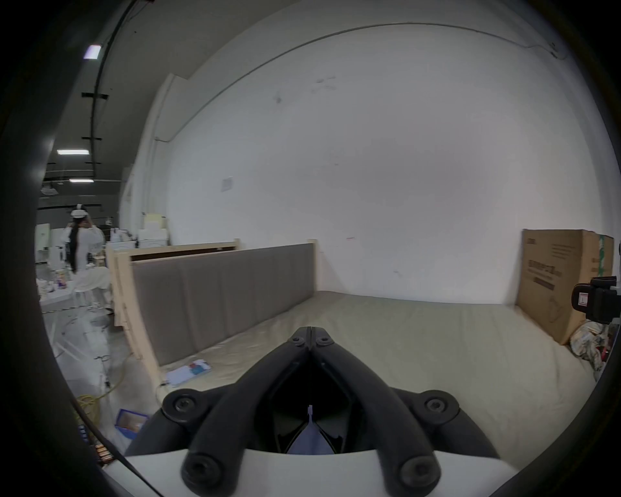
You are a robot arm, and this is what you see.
Prompt: 0.3 m — is the spot at pixel (153, 266) closer than that to the camera? Answer yes or no.
Response: no

Prompt: What's the difference between how far the spot at pixel (225, 124) is and how far the spot at pixel (423, 369) is from the camera?
Response: 1.376 m

Prompt: At what distance from the camera does the spot at pixel (309, 104) appear?
Response: 1.296 m

Prompt: Looking at this photo, what's the depth of the spot at pixel (418, 293)?
Response: 1.046 m

Prompt: How far off is the spot at pixel (225, 124) from the spot at pixel (437, 135)?
Response: 2.285 m

Prompt: how much deeper in the frame is the spot at pixel (223, 126) than the spot at pixel (437, 135)
Response: 0.946 m

Prompt: Based on this photo, what's the distance between the spot at pixel (309, 104) and the spot at pixel (418, 293)?
Response: 1.738 m

